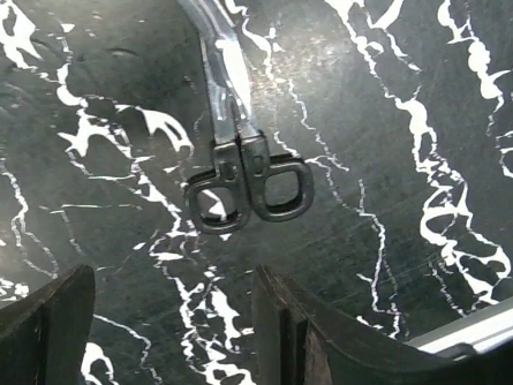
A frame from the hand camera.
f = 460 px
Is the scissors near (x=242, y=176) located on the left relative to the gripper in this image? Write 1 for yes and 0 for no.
0

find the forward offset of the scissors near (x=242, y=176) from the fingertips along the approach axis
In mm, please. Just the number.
72

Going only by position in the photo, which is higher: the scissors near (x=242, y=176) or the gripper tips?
the scissors near (x=242, y=176)

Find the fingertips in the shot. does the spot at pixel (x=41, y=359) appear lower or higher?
lower

